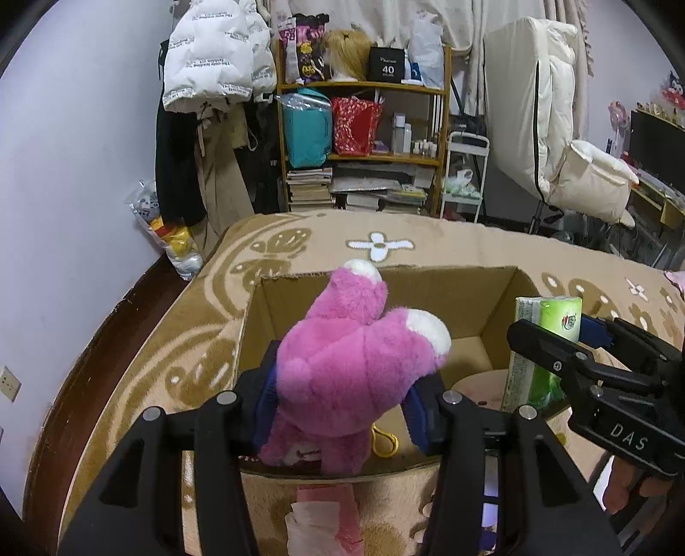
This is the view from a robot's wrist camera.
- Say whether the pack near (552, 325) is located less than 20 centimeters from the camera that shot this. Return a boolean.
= true
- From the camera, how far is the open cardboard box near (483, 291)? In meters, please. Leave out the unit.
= 0.231
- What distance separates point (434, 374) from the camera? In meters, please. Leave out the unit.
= 0.088
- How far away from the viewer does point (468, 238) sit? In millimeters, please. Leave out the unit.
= 482
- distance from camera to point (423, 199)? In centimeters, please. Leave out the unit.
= 115.8
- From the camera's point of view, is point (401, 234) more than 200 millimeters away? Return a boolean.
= true
